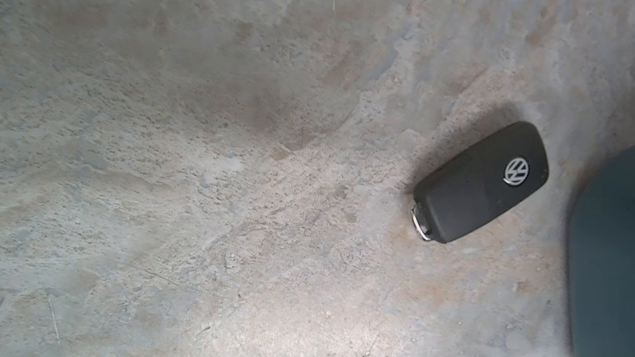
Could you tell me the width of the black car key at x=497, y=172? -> Around 33 millimetres
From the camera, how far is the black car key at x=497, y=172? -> Around 160 millimetres
